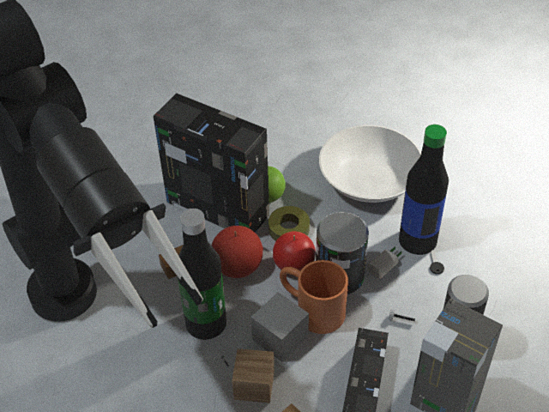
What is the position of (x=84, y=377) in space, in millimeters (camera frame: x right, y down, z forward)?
(-263, 237, 1202)

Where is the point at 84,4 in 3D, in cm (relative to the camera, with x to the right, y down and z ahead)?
(-39.3, -41.6, 179.3)

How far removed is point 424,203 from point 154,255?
0.42m

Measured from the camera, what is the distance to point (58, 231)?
116.0 centimetres

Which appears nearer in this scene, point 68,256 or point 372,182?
point 68,256

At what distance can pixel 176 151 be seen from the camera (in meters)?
1.31

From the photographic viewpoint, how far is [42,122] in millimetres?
932

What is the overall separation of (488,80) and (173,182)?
63.8 centimetres

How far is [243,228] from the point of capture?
1.29 metres

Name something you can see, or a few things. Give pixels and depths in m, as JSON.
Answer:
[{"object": "plug", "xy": [383, 263], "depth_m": 1.303}, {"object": "block", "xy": [280, 326], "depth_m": 1.185}]

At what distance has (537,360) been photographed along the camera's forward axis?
1.21m

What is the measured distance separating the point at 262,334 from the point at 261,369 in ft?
0.22

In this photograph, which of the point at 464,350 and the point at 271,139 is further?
the point at 271,139

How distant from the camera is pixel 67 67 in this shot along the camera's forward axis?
165.7cm

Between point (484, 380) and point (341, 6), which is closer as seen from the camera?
point (484, 380)

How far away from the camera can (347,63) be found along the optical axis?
5.414 feet

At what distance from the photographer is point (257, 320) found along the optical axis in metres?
1.19

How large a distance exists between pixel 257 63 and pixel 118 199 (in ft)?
2.74
